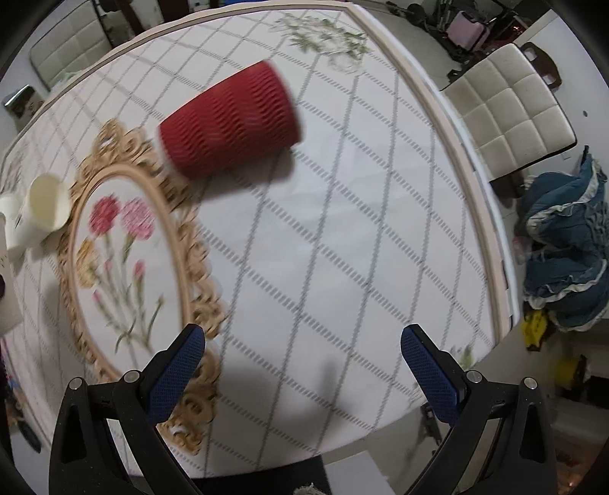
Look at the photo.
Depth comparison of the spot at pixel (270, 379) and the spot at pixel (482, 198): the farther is the spot at pixel (482, 198).
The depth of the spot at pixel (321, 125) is 221 millimetres.
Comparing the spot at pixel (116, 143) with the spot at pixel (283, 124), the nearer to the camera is the spot at pixel (283, 124).
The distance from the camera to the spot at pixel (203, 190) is 200 millimetres.
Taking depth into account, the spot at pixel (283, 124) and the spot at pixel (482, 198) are 280 millimetres apart.
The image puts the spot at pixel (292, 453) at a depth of 191 millimetres.
